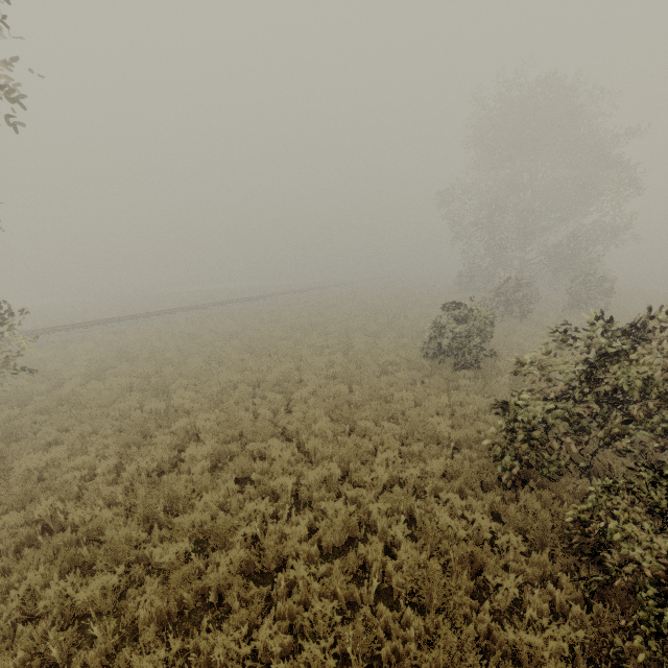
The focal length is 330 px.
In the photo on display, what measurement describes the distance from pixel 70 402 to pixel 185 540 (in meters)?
8.60

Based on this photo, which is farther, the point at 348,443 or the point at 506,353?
the point at 506,353

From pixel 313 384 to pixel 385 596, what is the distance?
25.2 ft

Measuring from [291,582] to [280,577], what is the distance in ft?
0.72

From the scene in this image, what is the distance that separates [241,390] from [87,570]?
663 cm

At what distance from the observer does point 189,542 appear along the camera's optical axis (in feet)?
18.2

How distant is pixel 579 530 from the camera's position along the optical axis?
4625 millimetres

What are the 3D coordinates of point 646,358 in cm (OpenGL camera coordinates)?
(477, -37, -510)

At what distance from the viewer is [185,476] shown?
290 inches

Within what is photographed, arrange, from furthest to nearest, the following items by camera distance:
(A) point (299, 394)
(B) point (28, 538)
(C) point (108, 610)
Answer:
(A) point (299, 394)
(B) point (28, 538)
(C) point (108, 610)

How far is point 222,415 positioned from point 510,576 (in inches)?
318

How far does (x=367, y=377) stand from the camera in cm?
1297

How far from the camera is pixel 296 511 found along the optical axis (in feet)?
21.6

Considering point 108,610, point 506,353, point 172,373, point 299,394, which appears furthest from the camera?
point 506,353

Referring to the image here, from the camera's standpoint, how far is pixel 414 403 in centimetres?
1097

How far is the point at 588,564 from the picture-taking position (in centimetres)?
525

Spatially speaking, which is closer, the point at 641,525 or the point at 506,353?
the point at 641,525

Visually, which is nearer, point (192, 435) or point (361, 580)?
point (361, 580)

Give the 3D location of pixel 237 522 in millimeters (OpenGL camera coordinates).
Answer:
(-1601, -3124, -5539)

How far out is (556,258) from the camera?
28500mm

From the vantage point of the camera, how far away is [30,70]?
296 inches
